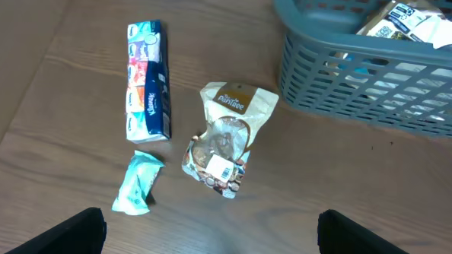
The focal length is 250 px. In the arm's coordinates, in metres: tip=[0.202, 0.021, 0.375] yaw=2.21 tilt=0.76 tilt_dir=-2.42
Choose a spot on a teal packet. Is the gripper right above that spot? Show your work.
Teal packet: pixel (144, 165)
Going straight down, the gripper lands at: (225, 212)
Offset right in the image ≈ -0.148 m
Offset up in the image ≈ 0.084 m
Image right, in the arm's axes = (cos(yaw), sin(yaw)) = (cos(2.21), sin(2.21)) = (-0.597, 0.803)
Image up, in the arm's axes = (-sin(yaw), cos(yaw)) = (-0.803, -0.597)
Move = offset right × image right + offset up × image up = -0.148 × (-0.597, 0.803) + 0.084 × (-0.803, -0.597) = (0.021, -0.169) m
New position = tip + move = (0.202, 0.021) + (0.021, -0.169) = (0.223, -0.148) m
Distance to move = √(0.021² + (-0.169)²) = 0.170 m
Lined up (within 0.02 m)? 0.170 ≥ 0.02, so no
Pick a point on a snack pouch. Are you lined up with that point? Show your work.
Snack pouch: pixel (240, 104)
Going straight down, the gripper lands at: (225, 212)
Offset right in the image ≈ 0.030 m
Offset up in the image ≈ 0.198 m
Image right, in the arm's axes = (cos(yaw), sin(yaw)) = (cos(2.21), sin(2.21)) = (-0.597, 0.803)
Image up, in the arm's axes = (-sin(yaw), cos(yaw)) = (-0.803, -0.597)
Move = offset right × image right + offset up × image up = 0.030 × (-0.597, 0.803) + 0.198 × (-0.803, -0.597) = (-0.177, -0.094) m
New position = tip + move = (0.202, 0.021) + (-0.177, -0.094) = (0.025, -0.073) m
Distance to move = √((-0.177)² + (-0.094)²) = 0.200 m
Lined up (within 0.02 m)? 0.200 ≥ 0.02, so no
